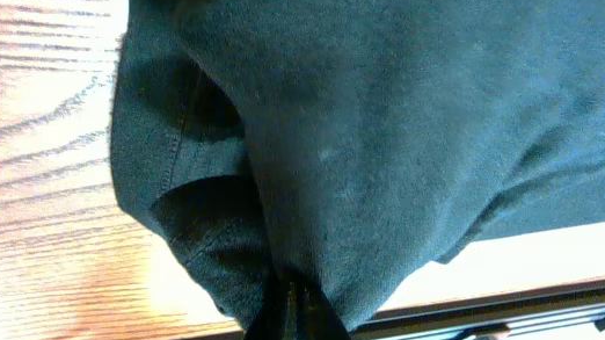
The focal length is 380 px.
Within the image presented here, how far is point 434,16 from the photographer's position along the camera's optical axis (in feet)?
0.341

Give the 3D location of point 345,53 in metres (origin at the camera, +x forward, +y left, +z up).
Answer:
(0.107, -0.012, 0.033)

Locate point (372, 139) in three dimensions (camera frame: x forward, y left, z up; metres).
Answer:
(0.125, -0.023, 0.010)

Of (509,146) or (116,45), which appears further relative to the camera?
(509,146)

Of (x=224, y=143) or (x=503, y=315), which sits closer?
(x=224, y=143)

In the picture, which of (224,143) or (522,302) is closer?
(224,143)

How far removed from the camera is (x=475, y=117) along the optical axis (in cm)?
13.1

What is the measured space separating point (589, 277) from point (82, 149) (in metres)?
0.390

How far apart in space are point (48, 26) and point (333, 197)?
9.2cm

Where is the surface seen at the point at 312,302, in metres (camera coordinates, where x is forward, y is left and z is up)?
(0.083, -0.002, -0.029)

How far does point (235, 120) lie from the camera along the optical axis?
11.9cm

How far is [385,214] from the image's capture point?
5.37 inches

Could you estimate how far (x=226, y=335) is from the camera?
0.855ft

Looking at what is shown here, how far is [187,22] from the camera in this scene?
3.69 inches

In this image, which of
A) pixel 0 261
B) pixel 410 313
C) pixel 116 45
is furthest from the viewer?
pixel 410 313

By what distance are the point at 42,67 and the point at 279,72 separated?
63 mm

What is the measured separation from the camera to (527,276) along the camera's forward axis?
290 mm

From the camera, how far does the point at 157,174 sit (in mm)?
130

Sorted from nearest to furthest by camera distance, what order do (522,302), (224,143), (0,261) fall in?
(224,143) → (0,261) → (522,302)

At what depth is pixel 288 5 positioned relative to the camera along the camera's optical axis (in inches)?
3.78

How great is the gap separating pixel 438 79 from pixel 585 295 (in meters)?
0.324

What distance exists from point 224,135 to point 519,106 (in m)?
0.104

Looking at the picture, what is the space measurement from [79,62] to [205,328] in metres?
0.198
